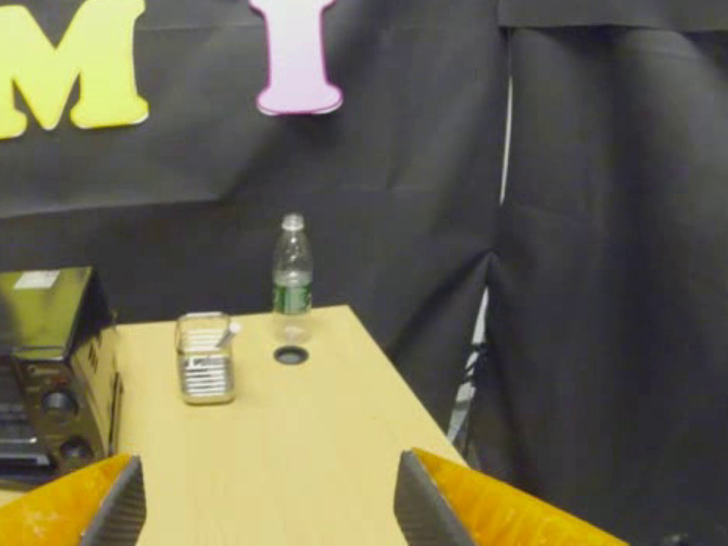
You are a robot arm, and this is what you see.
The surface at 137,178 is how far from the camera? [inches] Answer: 34.9 in
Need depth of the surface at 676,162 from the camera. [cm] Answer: 72.1 cm
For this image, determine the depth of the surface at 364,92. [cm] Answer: 98.6 cm
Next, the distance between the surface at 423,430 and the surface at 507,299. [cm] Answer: 64.4 cm
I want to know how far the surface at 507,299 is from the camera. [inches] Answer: 46.2 in
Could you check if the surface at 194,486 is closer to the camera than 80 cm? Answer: Yes
